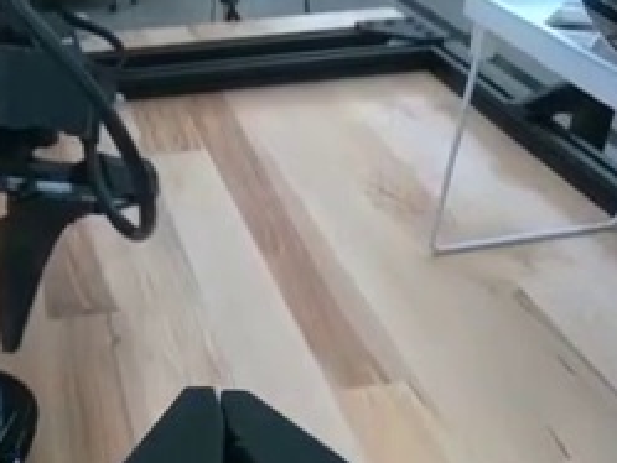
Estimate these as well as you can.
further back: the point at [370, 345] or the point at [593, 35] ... The point at [370, 345]
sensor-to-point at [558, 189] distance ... 58.5 cm
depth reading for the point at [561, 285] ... 48.7 cm
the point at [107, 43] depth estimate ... 72.9 cm
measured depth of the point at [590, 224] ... 54.8 cm
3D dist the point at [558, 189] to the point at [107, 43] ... 40.2 cm
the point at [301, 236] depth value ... 51.4 cm
